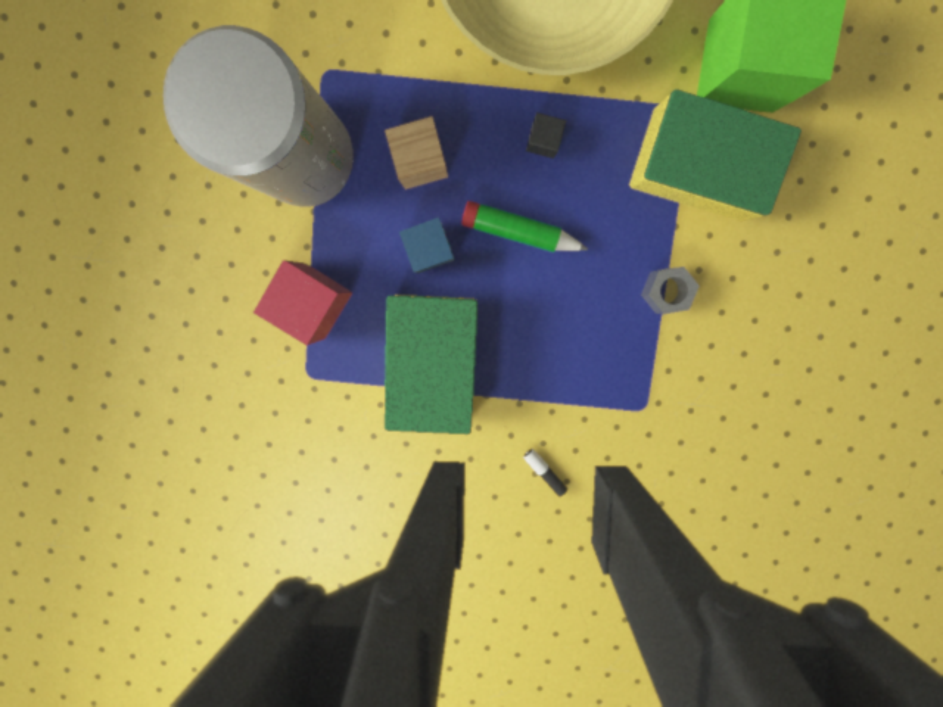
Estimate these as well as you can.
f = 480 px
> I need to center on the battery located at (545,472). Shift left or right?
right
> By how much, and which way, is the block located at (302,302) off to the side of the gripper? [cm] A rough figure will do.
left: 14 cm
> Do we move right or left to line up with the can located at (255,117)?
left
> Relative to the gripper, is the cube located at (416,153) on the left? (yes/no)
yes
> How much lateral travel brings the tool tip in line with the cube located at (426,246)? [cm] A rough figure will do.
left: 6 cm
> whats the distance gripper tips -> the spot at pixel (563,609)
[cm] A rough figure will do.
34 cm
